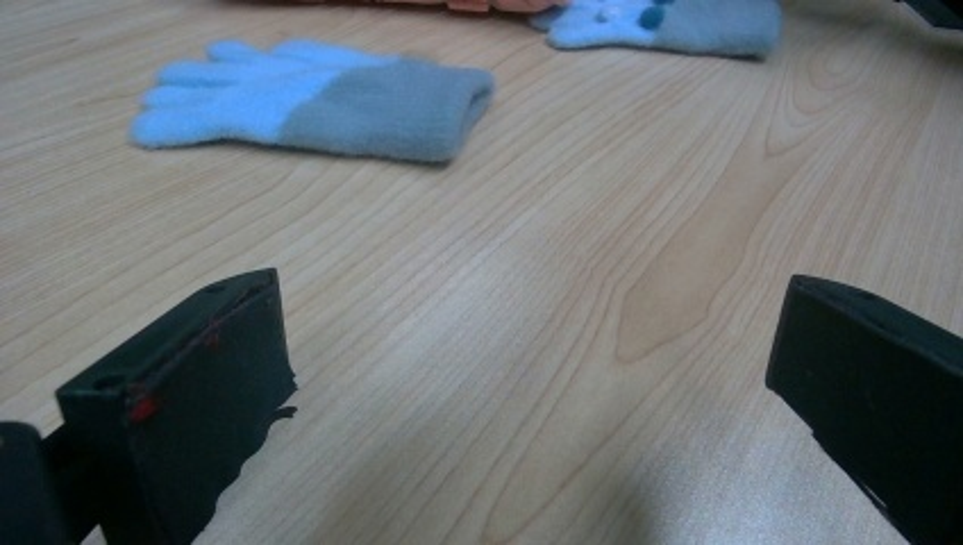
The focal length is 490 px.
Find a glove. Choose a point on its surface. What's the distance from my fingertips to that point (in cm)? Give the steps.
Where the fingertips would meet: at (526, 301), depth: about 11.2 cm
Glove: at (312, 96), depth: about 18.5 cm
Ahead = object depth - fingertip depth = 18.5 - 11.2 = 7.3 cm
Right of the fingertips: about -7.4 cm
Down from the fingertips: about -7.3 cm
Distance = sqrt(ahead^2 + right^2 + down^2) = sqrt(7.3^2 + (-7.4)^2 + (-7.3)^2) = 12.7 cm
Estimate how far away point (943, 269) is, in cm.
16.2
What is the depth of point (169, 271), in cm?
14.3
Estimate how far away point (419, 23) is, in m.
0.258
